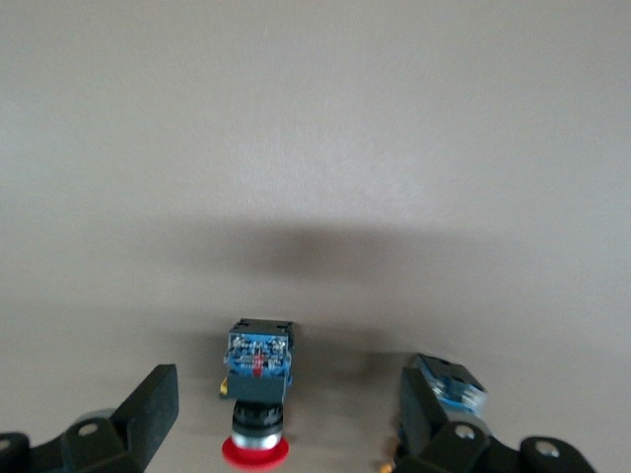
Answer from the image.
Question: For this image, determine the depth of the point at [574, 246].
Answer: Roughly 22.5 centimeters.

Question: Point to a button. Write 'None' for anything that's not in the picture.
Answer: [257, 393]

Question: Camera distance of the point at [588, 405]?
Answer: Roughly 23.4 centimeters.

